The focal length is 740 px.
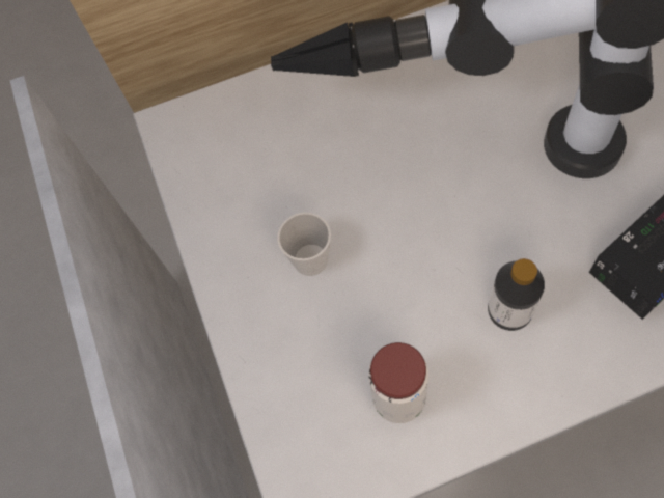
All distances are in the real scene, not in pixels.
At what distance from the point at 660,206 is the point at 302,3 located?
2.186 ft

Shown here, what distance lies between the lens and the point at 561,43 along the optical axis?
3.928ft

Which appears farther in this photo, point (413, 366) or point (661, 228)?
point (661, 228)

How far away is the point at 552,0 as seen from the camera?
0.863m

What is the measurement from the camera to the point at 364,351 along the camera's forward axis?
1010mm

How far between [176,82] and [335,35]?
1.336ft

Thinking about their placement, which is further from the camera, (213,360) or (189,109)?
(213,360)

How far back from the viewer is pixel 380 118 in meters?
1.167

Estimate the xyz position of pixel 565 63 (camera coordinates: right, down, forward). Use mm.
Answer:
(377, -299, 1179)

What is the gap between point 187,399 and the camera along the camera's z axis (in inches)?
52.30

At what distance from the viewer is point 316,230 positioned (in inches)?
41.14

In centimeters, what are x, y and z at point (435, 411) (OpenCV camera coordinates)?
(13.5, 21.3, 96.7)

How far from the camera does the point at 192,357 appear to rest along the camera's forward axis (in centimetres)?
156.9

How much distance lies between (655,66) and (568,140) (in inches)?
9.18

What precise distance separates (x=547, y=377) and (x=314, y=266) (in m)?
0.345

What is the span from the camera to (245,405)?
3.263 ft

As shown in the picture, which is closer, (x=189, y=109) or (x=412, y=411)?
(x=412, y=411)
